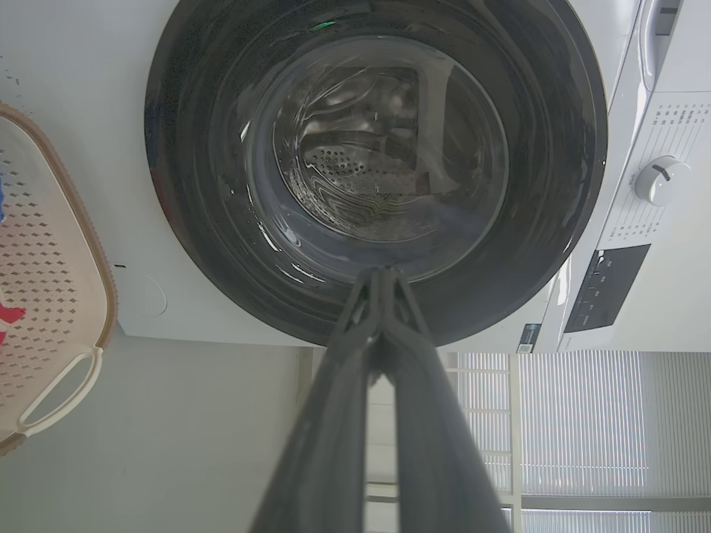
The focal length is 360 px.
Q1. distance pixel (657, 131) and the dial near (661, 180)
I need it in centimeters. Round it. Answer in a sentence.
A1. The vector from pixel (657, 131) to the dial near (661, 180) has a length of 6 cm.

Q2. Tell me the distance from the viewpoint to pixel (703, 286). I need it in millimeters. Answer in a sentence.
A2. Pixel (703, 286) has a depth from the camera of 512 mm.

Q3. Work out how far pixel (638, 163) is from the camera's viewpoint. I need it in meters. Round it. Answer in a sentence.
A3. Pixel (638, 163) appears at a camera distance of 0.39 m.

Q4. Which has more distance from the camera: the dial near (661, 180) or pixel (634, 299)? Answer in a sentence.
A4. Ranking pixel (634, 299) and the dial near (661, 180) by depth, the farther comes out as pixel (634, 299).

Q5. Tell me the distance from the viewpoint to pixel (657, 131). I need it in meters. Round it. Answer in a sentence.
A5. Relative to the camera, pixel (657, 131) sits at a depth of 0.37 m.

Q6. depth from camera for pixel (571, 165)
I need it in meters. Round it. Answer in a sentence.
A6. From the lens, pixel (571, 165) is about 0.36 m away.

